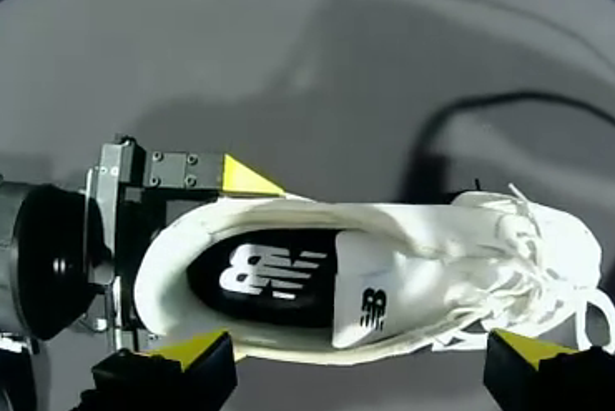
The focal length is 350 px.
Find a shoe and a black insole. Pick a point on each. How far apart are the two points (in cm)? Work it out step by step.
Shoe: at (313, 283), depth ≈ 19.7 cm
Black insole: at (270, 275), depth ≈ 19.3 cm
Offset across the image ≈ 2.5 cm
Depth offset = 19.7 - 19.3 = 0.4 cm
Total distance = √(offset across the image² + depth offset²) = √(2.5² + 0.4²) = 2.5 cm
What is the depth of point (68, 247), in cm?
13.0
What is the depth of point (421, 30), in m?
0.251
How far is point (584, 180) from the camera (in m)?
0.273
